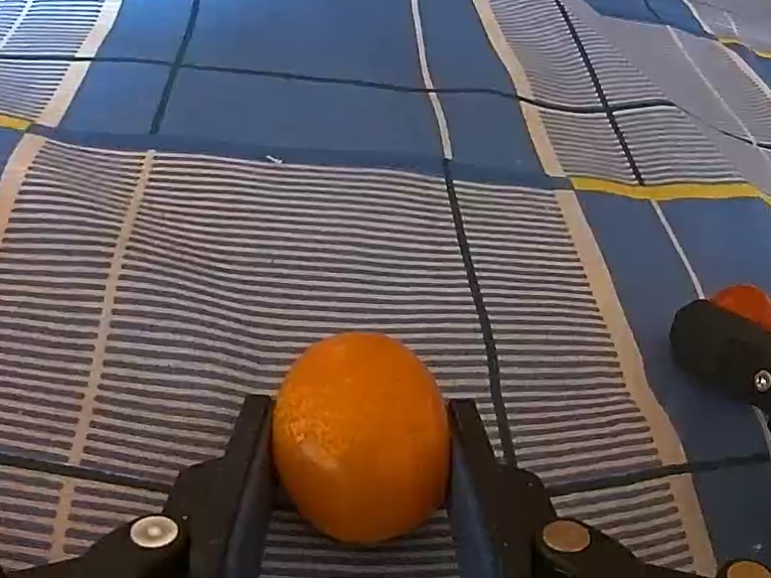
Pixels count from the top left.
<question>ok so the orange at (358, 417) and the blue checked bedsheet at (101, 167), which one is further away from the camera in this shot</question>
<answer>The blue checked bedsheet</answer>
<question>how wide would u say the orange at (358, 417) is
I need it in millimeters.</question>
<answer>31 millimeters</answer>
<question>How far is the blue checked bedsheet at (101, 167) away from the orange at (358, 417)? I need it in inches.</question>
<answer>4.6 inches</answer>
